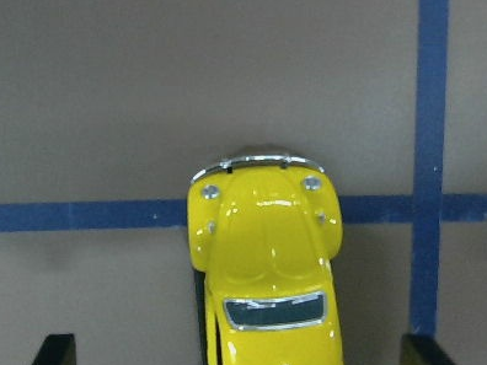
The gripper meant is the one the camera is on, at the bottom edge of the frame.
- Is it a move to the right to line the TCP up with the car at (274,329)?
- yes
